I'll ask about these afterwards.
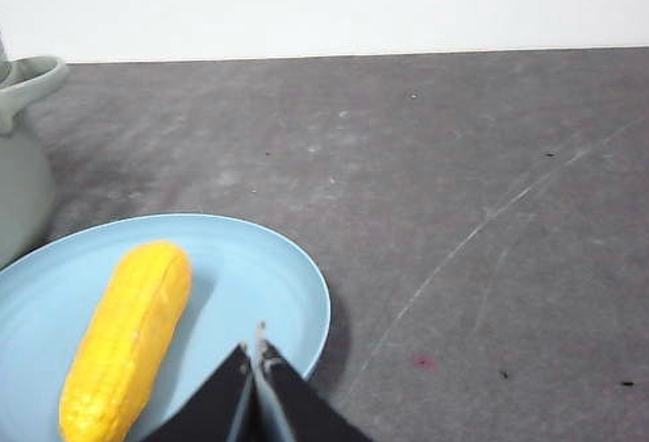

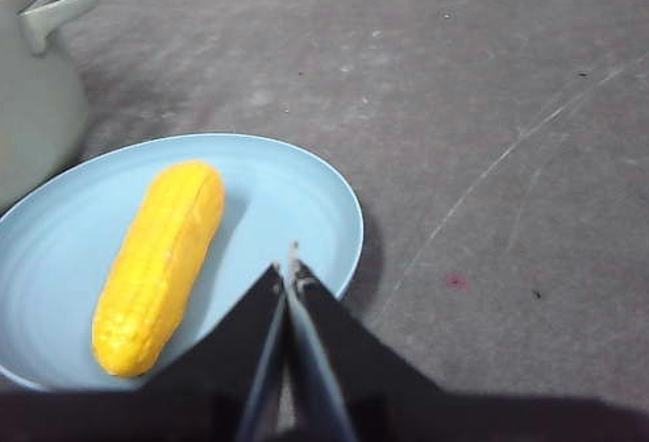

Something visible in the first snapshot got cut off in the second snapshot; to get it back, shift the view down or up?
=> up
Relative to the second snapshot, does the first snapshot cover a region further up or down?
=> up
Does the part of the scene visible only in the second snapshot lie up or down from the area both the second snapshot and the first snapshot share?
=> down
